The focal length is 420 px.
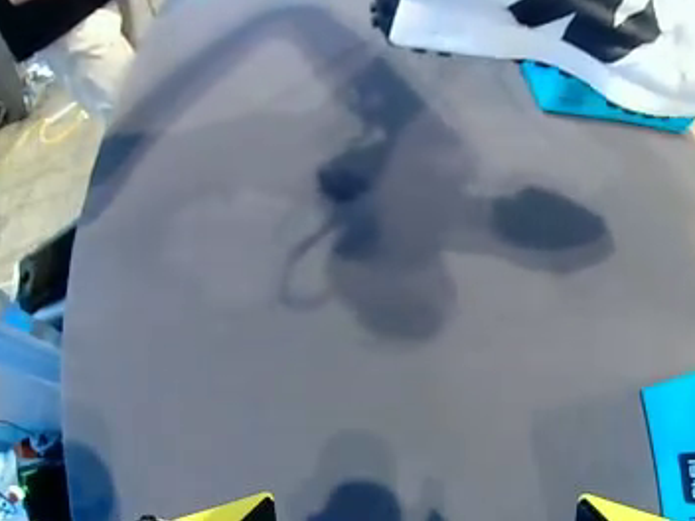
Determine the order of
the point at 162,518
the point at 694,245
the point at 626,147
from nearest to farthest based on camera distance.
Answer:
the point at 162,518, the point at 694,245, the point at 626,147

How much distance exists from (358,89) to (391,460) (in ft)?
1.54

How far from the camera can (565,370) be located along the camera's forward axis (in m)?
0.37

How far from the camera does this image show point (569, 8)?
19.3cm

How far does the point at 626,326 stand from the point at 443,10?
0.38 meters

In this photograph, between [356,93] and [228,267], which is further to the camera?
[356,93]

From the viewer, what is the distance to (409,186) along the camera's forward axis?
0.47 m

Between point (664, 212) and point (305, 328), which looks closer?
point (305, 328)

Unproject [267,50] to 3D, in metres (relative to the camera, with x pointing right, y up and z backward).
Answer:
(-0.140, 0.343, -0.606)

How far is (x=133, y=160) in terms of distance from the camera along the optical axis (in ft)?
1.69

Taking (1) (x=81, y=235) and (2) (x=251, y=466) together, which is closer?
(2) (x=251, y=466)

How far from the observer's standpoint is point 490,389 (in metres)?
0.36

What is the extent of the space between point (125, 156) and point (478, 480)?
0.59m

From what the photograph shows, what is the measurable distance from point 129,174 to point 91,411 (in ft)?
0.98

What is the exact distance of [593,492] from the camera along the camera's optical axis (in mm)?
310

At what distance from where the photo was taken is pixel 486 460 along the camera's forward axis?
1.097 feet

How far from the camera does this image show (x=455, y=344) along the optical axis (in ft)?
1.27

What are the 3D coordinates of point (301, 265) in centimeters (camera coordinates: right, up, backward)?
(-4.8, -0.4, -42.9)

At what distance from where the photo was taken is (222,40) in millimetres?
632

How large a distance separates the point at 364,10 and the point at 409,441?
0.69m

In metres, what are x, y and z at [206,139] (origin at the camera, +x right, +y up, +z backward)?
(-0.190, 0.167, -0.519)

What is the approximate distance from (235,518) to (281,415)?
0.29 meters

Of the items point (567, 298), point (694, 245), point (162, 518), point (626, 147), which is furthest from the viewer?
point (626, 147)
